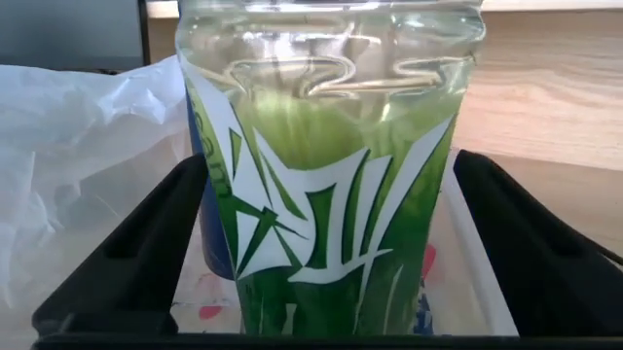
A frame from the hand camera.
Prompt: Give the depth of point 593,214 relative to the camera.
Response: 0.280 m

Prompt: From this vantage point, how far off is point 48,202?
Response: 0.140 m

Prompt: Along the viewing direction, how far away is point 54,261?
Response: 0.149 m

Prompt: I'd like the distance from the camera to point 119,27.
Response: 0.391 m

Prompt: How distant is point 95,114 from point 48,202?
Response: 0.045 m

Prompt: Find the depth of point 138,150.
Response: 0.170 m

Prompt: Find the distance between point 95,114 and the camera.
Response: 0.151 m

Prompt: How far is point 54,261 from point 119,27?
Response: 0.349 m

